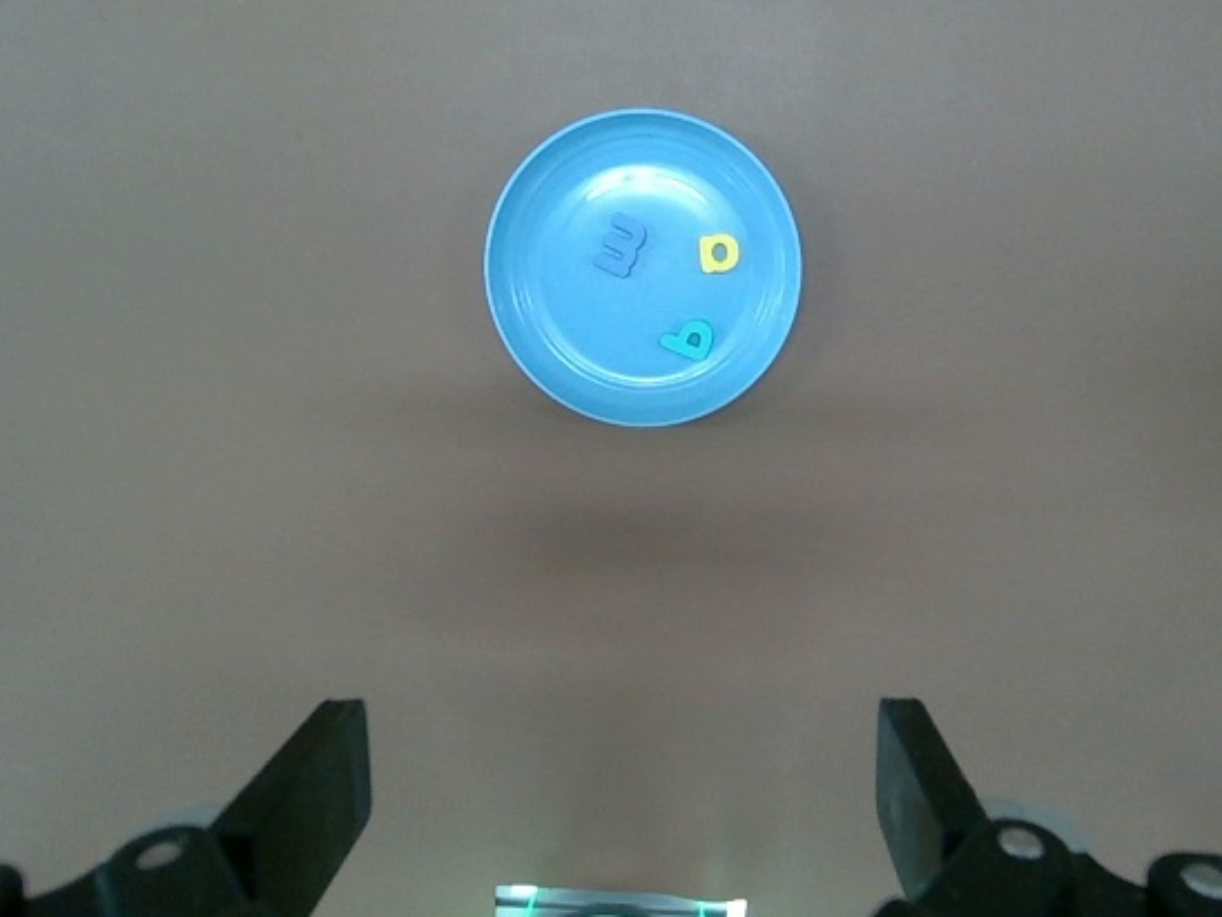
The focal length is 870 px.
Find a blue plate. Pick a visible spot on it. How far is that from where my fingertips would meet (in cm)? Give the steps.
Where the fingertips would meet: pixel (626, 718), depth ≈ 16.4 cm
Blue plate: pixel (641, 246), depth ≈ 55.3 cm
Ahead = object depth - fingertip depth = 55.3 - 16.4 = 38.9 cm
Right of the fingertips ≈ -1.5 cm
Down from the fingertips ≈ -15.5 cm
Straight-line distance = √(ahead² + right² + down²) = √(38.9² + (-1.5)² + (-15.5)²) = 41.9 cm
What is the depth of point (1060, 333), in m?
0.569
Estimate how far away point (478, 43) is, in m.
0.533
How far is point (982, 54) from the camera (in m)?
0.533
